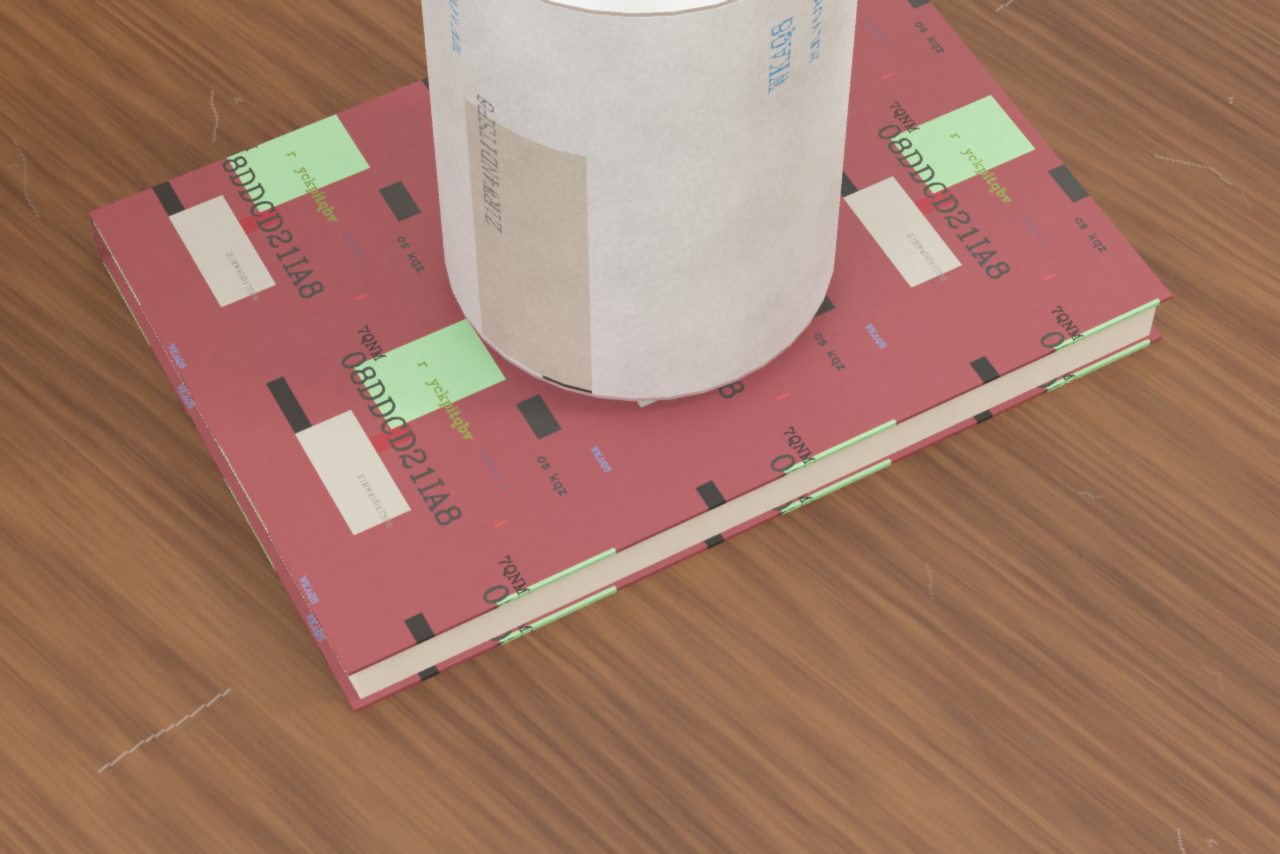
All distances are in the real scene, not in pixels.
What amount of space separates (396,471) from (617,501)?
0.133 feet

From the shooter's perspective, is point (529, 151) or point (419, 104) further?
point (419, 104)

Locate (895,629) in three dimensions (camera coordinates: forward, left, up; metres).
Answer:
(0.517, -0.046, -0.036)

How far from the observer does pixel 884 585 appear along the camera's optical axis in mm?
522

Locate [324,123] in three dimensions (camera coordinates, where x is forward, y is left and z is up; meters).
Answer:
(0.568, 0.062, 0.060)

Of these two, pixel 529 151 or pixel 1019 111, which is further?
pixel 1019 111

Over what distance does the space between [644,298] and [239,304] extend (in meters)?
0.088

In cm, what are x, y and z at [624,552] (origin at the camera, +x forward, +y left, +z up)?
(51.5, 0.3, -2.2)

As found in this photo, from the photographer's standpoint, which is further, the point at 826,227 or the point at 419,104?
the point at 419,104

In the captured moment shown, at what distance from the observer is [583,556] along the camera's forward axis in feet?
1.671

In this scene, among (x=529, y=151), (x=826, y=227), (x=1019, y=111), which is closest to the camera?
(x=529, y=151)

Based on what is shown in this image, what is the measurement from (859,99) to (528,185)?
11.2cm

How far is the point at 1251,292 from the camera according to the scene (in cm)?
56.1

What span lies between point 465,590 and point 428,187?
93mm

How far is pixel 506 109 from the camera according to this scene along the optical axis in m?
0.469

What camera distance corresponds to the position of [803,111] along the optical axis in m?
0.477

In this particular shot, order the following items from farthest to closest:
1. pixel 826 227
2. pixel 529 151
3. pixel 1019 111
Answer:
1. pixel 1019 111
2. pixel 826 227
3. pixel 529 151

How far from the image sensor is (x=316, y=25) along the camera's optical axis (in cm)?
60.2

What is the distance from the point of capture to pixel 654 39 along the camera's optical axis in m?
0.445

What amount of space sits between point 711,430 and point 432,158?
84mm

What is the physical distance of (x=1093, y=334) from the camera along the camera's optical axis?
0.539 metres

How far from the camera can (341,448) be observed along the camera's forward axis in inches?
20.58

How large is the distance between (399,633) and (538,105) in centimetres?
9.9
